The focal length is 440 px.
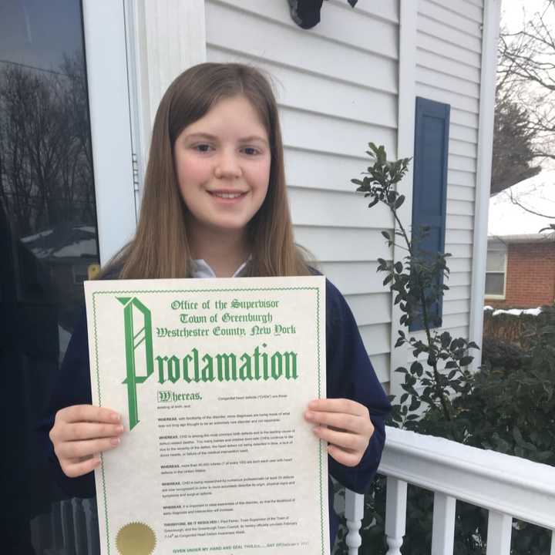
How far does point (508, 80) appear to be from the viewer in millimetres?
12352

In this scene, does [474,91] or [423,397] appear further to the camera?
[474,91]

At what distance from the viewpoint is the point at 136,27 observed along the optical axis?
1.55 m

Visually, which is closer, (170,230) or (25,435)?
(170,230)

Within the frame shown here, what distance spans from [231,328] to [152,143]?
1.49 feet

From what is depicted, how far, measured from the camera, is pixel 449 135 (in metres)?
3.44

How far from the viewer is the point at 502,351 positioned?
669 cm

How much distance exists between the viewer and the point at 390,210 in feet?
9.00

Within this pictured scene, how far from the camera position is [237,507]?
0.79 m

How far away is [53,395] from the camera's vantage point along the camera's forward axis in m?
0.89

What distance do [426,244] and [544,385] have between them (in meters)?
1.84

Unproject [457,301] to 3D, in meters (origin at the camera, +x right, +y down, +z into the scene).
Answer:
(1.54, 0.21, 3.79)

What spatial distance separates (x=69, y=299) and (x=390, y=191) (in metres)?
1.67

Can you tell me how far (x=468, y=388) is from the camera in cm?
229

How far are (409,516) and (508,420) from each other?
26.8 inches

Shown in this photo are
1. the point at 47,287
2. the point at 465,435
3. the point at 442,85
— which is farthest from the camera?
the point at 442,85

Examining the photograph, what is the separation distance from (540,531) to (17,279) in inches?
74.5

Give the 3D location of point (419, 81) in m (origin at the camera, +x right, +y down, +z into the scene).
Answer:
(0.98, -1.35, 3.06)

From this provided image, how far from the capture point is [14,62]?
145 cm

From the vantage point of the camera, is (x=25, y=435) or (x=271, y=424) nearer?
(x=271, y=424)

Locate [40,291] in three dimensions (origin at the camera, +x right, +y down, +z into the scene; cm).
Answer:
(-83, 5, 155)

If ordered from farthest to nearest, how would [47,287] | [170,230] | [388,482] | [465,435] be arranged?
[465,435] → [47,287] → [388,482] → [170,230]

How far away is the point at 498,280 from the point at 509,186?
4.24 meters
